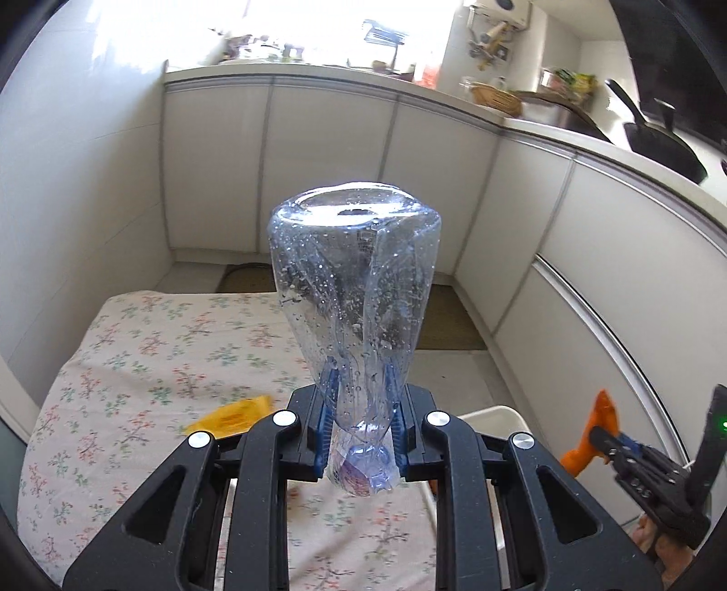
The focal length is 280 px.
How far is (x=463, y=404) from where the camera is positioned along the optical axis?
728 millimetres

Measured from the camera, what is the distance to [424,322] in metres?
1.002

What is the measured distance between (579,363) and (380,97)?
3.042 feet

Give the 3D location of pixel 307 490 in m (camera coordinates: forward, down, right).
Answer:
(0.270, 0.228, -0.065)

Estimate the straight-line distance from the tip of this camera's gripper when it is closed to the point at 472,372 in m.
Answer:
0.820

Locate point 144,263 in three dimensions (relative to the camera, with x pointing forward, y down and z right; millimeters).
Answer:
(754, -120, -764)

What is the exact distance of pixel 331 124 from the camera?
757 mm

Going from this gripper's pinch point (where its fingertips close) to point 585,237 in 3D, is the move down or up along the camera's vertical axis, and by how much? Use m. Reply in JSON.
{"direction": "up", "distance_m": 0.179}

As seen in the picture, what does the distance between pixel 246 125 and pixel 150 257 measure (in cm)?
57.5

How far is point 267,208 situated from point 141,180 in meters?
0.474

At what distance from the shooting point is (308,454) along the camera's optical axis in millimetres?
69

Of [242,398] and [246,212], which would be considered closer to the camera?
[242,398]

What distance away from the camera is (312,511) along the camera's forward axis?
0.250 metres

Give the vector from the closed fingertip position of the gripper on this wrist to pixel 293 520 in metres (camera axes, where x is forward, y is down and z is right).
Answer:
(0.105, 0.217, -0.079)

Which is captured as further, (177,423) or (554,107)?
(554,107)

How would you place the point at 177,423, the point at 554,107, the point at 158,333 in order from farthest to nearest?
the point at 554,107, the point at 158,333, the point at 177,423

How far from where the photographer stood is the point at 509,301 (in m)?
0.790

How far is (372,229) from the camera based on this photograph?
6.6 cm

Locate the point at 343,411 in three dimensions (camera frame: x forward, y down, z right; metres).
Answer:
(0.086, 0.037, -0.006)

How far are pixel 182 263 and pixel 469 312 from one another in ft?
3.993

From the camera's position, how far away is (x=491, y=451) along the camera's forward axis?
2.66 inches

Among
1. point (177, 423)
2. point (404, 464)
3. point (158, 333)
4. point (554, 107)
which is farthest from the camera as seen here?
point (554, 107)

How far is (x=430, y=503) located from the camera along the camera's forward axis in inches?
10.80

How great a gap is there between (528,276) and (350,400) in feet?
2.600

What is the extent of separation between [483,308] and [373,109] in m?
0.766

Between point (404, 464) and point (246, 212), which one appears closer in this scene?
point (404, 464)

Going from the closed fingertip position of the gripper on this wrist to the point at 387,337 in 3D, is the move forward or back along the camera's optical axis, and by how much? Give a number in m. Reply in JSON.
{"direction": "back", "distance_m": 0.051}
